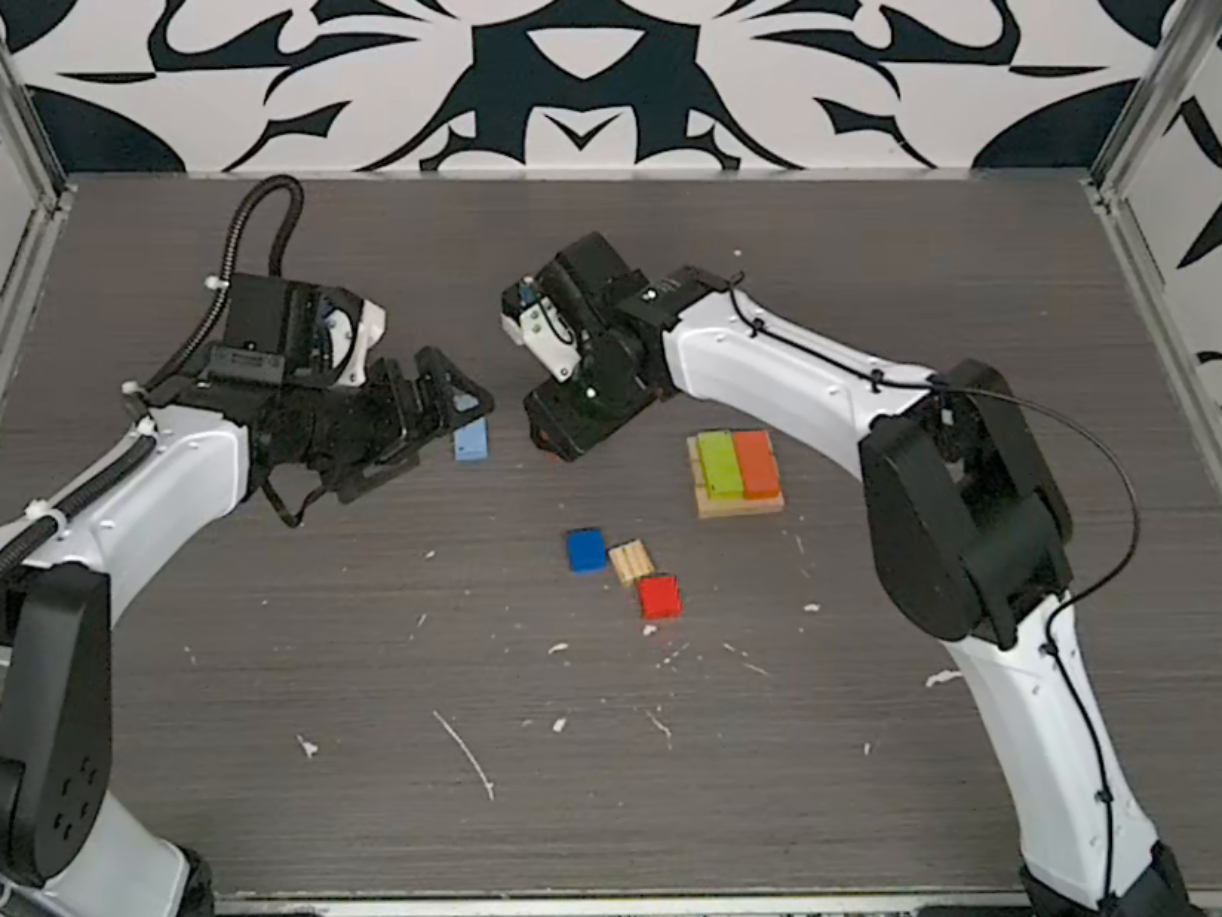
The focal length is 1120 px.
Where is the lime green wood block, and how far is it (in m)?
(717, 448), 0.992 m
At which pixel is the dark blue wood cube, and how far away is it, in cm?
(588, 551), 94.3 cm
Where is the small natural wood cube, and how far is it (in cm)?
(632, 560), 93.5 cm
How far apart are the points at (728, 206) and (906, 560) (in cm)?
69.8
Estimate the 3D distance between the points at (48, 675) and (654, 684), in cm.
54.2
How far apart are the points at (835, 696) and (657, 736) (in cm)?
14.3
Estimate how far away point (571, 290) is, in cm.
84.3
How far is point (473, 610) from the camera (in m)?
0.93
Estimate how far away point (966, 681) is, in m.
0.65
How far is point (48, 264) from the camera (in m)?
1.20
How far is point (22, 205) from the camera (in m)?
1.27
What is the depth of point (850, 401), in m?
0.62
